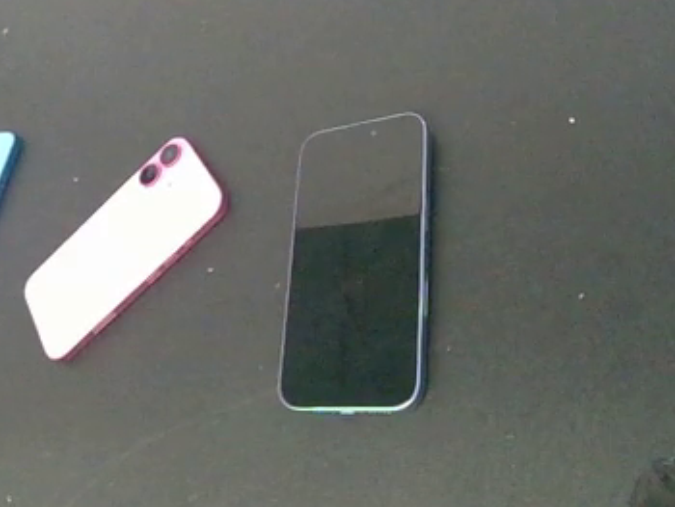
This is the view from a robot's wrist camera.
How far apart are the point at (446, 8) and the point at (486, 382) in real space, point to point?
A: 20.1 cm B: 28.7 cm C: 41.2 cm

A: 20.1 cm

How long would a straight line from the point at (670, 70) to the point at (662, 130) be?
A: 2.9 cm B: 5.1 cm

A: 2.9 cm

Does the point at (486, 382) lie farther from the camera than the point at (99, 12)?
A: Yes B: No

B: No

Please report the distance between the lens and the point at (247, 347).
A: 17.6 cm B: 38.2 cm C: 180.9 cm D: 83.2 cm

B: 38.2 cm

The point at (68, 390) and the point at (662, 130): which one is nearer to the camera?
A: the point at (68, 390) B: the point at (662, 130)

B: the point at (662, 130)

